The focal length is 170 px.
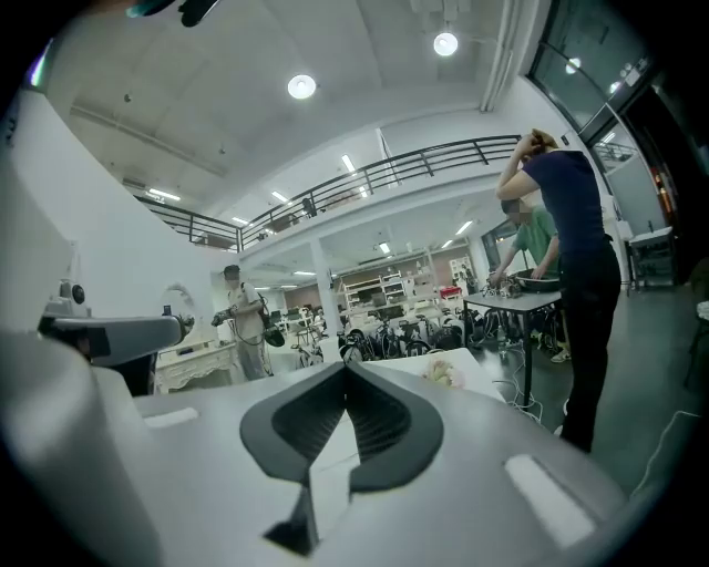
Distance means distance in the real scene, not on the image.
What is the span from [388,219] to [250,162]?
4223 mm

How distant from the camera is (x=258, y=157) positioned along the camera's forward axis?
3658 mm

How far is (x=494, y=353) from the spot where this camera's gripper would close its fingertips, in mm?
2356

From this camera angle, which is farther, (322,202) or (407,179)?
(322,202)

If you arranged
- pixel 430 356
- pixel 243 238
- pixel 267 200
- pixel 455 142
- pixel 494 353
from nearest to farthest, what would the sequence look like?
pixel 430 356, pixel 494 353, pixel 455 142, pixel 243 238, pixel 267 200

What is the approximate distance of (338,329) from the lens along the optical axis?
310.8 cm

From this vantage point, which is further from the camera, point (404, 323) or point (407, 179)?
point (407, 179)

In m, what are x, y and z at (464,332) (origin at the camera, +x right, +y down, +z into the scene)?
(1.405, 0.658, 1.776)

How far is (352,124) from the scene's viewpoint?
10.162 ft

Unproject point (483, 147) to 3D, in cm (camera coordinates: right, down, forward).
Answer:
(276.3, -275.7, 236.3)

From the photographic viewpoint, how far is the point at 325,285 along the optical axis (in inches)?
126.31

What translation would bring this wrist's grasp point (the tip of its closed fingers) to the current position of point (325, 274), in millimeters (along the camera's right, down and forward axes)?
(-502, -163, 3113)

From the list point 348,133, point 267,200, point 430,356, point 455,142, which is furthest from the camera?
point 267,200

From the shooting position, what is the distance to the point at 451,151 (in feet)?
8.481

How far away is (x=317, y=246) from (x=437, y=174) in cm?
279.3

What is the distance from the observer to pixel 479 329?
1.923 metres

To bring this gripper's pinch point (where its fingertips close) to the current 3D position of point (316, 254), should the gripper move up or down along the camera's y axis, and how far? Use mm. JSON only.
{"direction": "up", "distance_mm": 570}

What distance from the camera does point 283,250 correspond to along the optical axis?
356.9cm

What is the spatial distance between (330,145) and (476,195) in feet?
11.570

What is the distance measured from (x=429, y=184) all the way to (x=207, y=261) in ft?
12.366

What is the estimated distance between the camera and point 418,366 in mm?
560

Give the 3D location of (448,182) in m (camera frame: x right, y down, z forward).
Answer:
(1.706, -1.719, 2.442)

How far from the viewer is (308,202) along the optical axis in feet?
12.312

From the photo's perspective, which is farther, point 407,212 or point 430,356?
point 407,212

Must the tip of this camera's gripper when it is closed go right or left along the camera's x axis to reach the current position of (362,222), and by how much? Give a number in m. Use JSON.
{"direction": "right", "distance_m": 0.225}

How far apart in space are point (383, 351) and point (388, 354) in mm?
73

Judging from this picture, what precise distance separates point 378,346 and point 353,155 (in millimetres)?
5563
